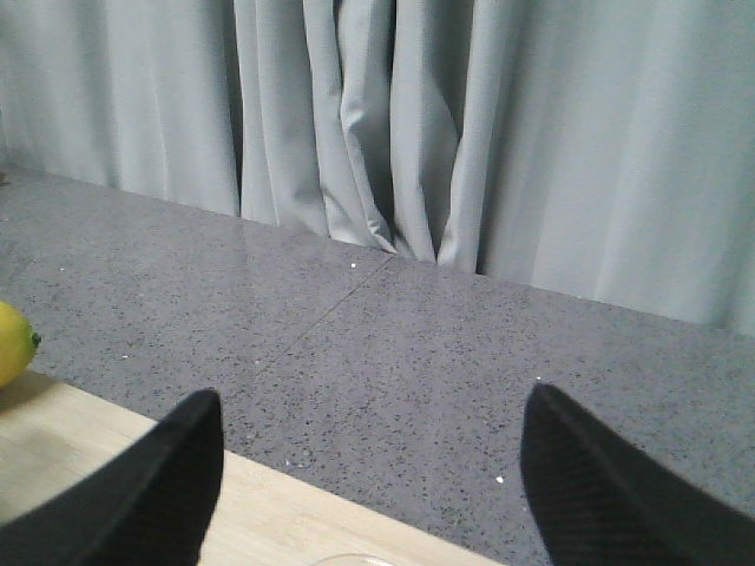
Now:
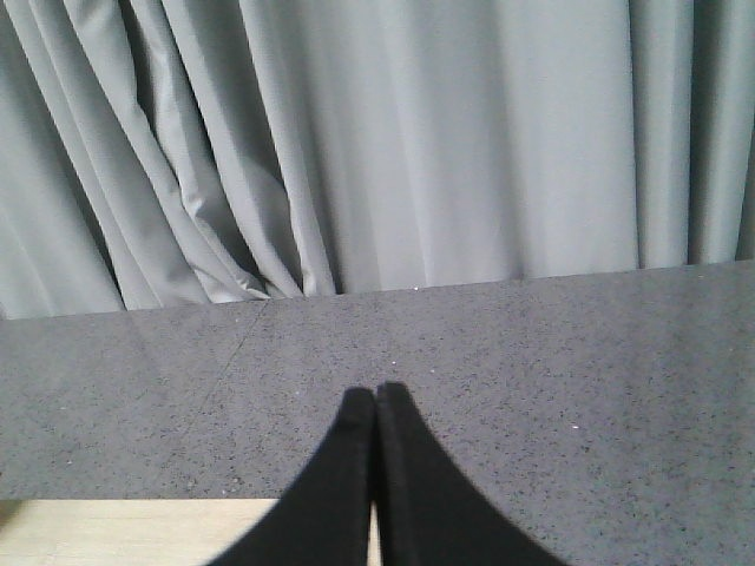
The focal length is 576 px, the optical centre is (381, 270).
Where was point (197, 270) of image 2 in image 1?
[327, 196]
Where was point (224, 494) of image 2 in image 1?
[288, 466]
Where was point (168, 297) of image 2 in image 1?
[287, 217]
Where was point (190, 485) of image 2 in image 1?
[250, 437]
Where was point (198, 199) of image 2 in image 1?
[358, 111]
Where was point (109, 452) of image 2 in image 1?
[171, 360]
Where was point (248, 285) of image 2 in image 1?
[377, 230]
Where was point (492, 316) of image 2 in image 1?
[684, 364]
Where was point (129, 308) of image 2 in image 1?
[243, 216]
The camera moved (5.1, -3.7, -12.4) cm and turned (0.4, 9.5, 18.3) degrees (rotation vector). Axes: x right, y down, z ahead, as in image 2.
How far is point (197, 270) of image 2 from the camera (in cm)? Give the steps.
Same point in image 1: (327, 196)
Lens distortion: small
With the camera's turn undone = (327, 196) rotated by (-0.4, -9.5, -18.3) degrees = (209, 234)
Parallax in y = 234 − 270 = -36 px
Pixels from centre = 234 − 270 = -36 px
Depth = (focal length × move down − pixels from centre × move ahead) / parallax = (576 × (-3.7) − (-36) × (-12.4)) / (-36) = (-2131.2 − 446.4) / (-36) = -2577.6 / (-36) = 71.6 cm
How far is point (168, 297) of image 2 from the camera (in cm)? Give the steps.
Same point in image 1: (287, 217)
Lens distortion: small
With the camera's turn undone = (287, 217) rotated by (-0.4, -9.5, -18.3) degrees = (175, 268)
Parallax in y = 268 − 297 = -29 px
Pixels from centre = 268 − 270 = -2 px
Depth = (focal length × move down − pixels from centre × move ahead) / parallax = (576 × (-3.7) − (-2) × (-12.4)) / (-29) = (-2131.2 − 24.8) / (-29) = -2156 / (-29) = 74.3 cm
